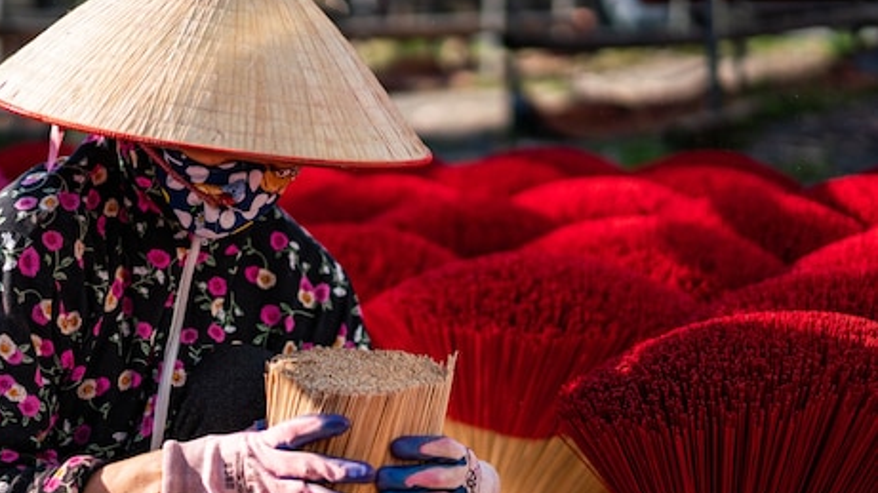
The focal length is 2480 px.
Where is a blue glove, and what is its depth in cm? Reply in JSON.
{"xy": [263, 478], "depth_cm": 245.4}
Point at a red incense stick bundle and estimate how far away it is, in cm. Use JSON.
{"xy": [524, 351], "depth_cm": 308.9}
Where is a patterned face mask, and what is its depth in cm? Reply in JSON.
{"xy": [218, 191], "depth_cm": 274.5}
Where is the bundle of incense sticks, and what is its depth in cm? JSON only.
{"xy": [368, 412], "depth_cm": 241.8}
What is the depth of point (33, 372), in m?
2.731
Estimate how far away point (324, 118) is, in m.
2.661
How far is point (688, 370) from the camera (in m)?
2.744
